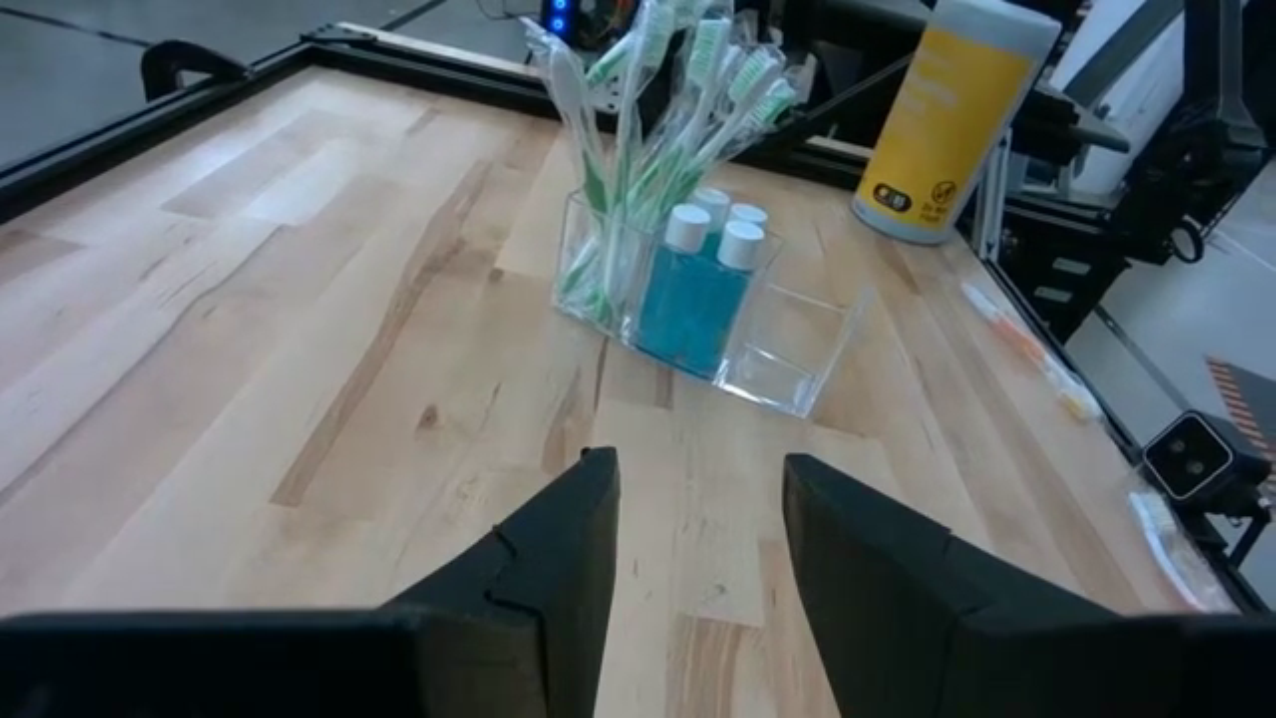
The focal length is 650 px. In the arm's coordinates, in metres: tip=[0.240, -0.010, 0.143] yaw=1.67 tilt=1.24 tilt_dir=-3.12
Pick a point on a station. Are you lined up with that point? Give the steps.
Station: pixel (688, 539)
Going straight down, the gripper lands: below the picture
Error right in the picture ≈ 0.039 m
Error up in the picture ≈ 0.091 m
Picture right, in the arm's axes = (cos(yaw), sin(yaw)) = (cos(1.67), sin(1.67)) = (-0.099, 0.995)
Picture up, in the arm's axes = (-sin(yaw), cos(yaw)) = (-0.995, -0.099)
Move = error right × picture right + error up × picture up = 0.039 × (-0.099, 0.995) + 0.091 × (-0.995, -0.099) = (-0.094, 0.030) m
Goal = tip + move = (0.240, -0.010) + (-0.094, 0.030) = (0.146, 0.020) m
Distance to move = √((-0.094)² + 0.030²) = 0.099 m
Lined up (within 0.02 m)? 0.099 ≥ 0.02, so no
